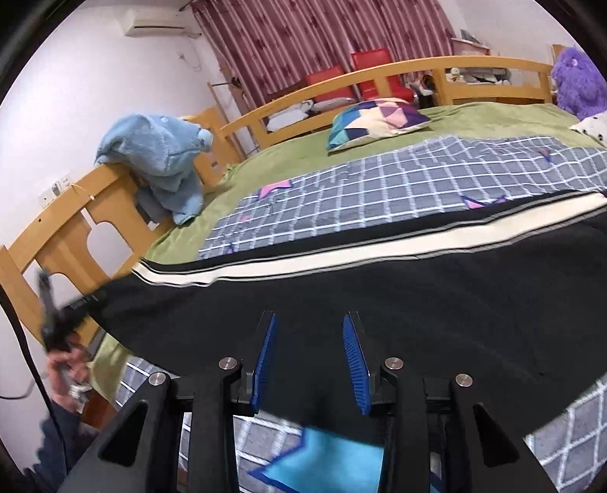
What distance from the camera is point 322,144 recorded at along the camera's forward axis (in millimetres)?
861

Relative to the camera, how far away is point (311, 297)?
27.2cm

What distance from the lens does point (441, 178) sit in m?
0.359

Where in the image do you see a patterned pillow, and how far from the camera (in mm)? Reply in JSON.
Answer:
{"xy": [378, 119], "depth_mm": 675}

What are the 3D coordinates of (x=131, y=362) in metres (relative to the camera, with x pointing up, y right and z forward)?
(-0.202, -0.311, 0.307)

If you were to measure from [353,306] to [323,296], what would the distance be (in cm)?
4.0

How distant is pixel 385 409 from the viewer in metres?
0.061

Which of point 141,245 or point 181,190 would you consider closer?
point 141,245

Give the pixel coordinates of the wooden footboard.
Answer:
(73, 227)

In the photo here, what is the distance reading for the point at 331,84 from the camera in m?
0.873

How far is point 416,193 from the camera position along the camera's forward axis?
35.8 centimetres

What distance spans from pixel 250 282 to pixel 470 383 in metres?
0.319

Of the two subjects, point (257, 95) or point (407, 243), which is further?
point (257, 95)

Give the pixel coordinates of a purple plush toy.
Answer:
(579,80)

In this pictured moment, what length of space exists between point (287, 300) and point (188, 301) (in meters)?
0.204

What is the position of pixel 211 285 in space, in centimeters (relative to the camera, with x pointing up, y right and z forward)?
(-6.5, -15.7, 38.0)

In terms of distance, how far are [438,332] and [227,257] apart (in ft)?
1.218

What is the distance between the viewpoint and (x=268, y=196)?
63.6 cm

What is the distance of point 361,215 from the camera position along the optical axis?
0.373 m

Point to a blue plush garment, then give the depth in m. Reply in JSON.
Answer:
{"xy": [162, 157], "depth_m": 0.646}

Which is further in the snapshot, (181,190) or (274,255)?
(181,190)

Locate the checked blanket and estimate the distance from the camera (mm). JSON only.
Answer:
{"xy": [382, 188], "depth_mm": 404}
